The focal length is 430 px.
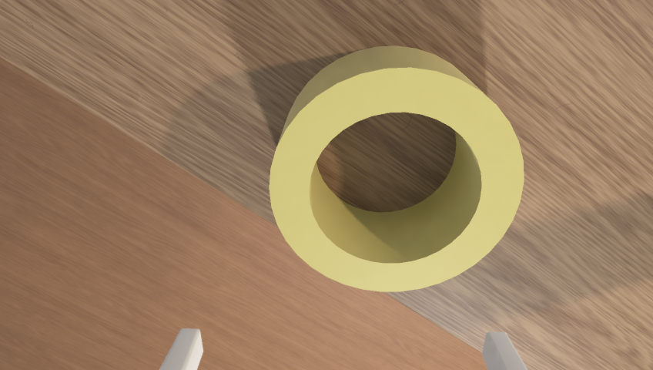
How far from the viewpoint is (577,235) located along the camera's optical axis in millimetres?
255

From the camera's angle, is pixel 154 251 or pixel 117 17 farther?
pixel 154 251

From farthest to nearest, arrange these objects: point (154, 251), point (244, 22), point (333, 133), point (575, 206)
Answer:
point (154, 251) → point (575, 206) → point (244, 22) → point (333, 133)

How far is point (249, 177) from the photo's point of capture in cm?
24.5

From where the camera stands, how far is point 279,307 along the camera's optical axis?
1251 mm

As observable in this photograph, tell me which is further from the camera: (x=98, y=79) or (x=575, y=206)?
(x=575, y=206)

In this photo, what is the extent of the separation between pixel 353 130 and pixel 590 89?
120 millimetres

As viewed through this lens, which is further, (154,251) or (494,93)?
(154,251)

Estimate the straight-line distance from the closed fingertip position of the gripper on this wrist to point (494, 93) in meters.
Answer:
0.155

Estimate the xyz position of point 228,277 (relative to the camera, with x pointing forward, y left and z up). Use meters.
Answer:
(1.205, 0.274, -0.257)

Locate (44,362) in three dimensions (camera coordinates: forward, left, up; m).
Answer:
(1.393, 0.910, -0.572)

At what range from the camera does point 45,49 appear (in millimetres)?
215

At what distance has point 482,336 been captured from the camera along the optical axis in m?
0.294

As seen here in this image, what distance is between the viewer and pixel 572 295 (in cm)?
27.6

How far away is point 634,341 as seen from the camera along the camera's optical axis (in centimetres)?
29.2

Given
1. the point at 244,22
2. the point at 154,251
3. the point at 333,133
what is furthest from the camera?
the point at 154,251

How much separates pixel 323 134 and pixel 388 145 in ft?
0.207

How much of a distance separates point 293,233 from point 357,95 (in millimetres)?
72

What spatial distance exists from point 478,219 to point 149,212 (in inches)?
41.77

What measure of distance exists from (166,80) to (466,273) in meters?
0.207

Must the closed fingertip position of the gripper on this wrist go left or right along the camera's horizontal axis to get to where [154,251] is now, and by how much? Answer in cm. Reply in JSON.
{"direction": "left", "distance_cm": 47.2}

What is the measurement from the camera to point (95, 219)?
1.131 metres

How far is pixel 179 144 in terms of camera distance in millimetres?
237

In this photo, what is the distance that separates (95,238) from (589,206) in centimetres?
120.1

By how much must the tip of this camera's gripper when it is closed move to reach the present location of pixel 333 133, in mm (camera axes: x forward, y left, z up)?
(59, 2, 65)

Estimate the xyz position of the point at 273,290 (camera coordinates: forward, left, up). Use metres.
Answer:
(1.221, 0.149, -0.297)
